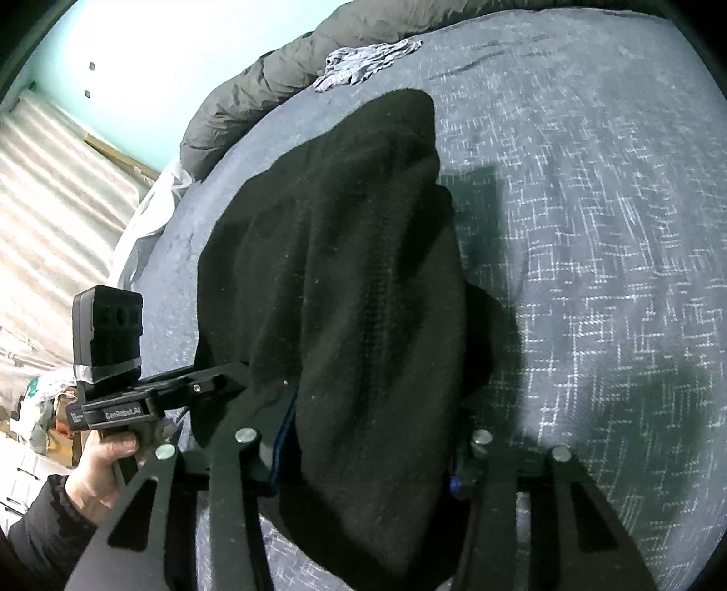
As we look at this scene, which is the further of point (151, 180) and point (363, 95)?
point (151, 180)

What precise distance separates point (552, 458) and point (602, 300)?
80 mm

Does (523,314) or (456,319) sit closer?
(456,319)

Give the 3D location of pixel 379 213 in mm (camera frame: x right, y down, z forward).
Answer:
(6, -36, 98)

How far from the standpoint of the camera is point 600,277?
9.6 centimetres

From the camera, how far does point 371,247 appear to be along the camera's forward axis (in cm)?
9.5

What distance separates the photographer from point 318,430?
8.0 cm

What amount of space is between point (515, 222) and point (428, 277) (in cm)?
8.4

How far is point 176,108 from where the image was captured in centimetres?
94.8

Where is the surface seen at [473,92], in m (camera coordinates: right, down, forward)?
(0.113, -0.227, 0.203)

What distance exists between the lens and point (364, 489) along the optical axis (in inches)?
2.83

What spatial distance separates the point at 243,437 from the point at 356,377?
0.134 ft

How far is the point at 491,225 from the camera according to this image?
0.144m

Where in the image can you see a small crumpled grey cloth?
[363,63]

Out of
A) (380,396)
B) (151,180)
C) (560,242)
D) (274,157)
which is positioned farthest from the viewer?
(151,180)

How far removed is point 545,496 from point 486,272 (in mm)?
112

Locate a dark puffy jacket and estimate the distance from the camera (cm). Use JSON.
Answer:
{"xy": [255, 91], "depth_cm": 60.5}

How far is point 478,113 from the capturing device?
0.609 ft

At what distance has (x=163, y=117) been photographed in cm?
99.3
